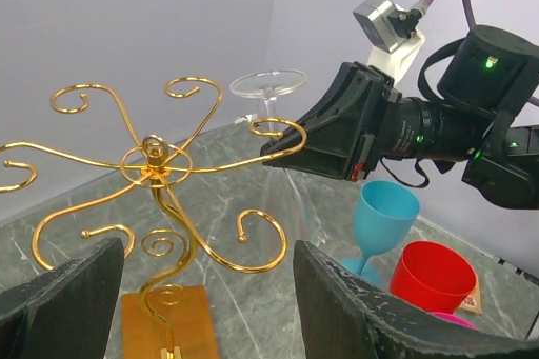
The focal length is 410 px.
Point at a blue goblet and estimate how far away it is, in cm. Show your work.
Position in the image: (376, 213)
Endpoints: (353, 217), (400, 241)
Size in the image = sqrt((400 - 353)^2 + (241 - 217)^2) = 53 px
Physical size: about 7.0 cm
Depth = focal length * physical size / size in the image = 410 * 7.0 / 53 = 54.2 cm
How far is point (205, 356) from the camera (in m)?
0.52
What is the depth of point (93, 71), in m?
0.70
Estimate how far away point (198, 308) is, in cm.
57.8
